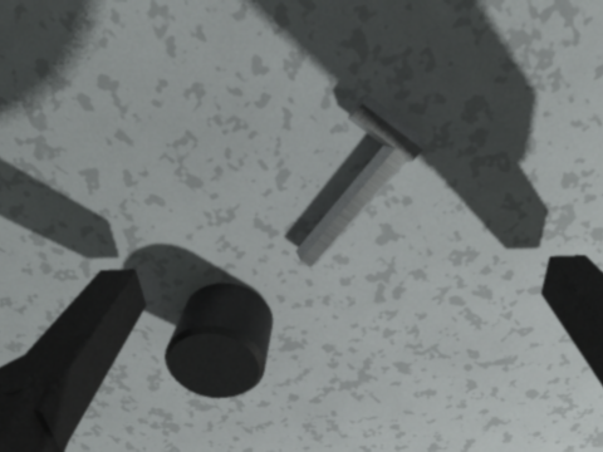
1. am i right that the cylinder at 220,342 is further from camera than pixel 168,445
no
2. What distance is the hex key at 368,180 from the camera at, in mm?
111
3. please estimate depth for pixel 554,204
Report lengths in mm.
117
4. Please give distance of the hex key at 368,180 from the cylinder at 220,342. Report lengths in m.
0.057
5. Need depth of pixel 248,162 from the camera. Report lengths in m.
0.118
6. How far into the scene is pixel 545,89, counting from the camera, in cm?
10.3
